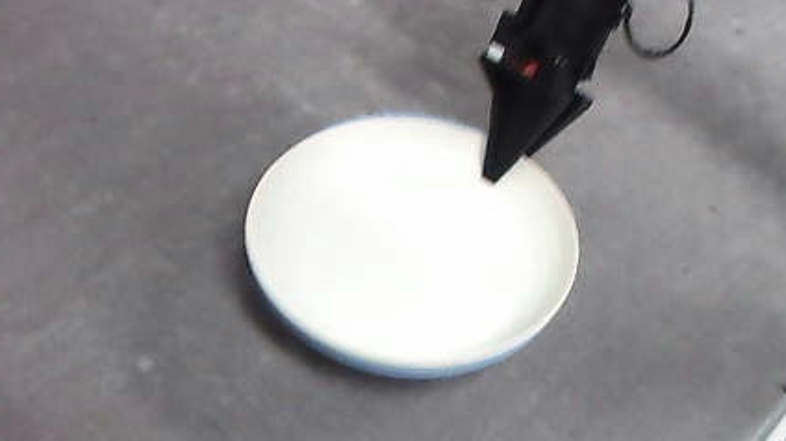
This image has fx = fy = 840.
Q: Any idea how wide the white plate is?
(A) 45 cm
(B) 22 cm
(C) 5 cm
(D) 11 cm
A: B
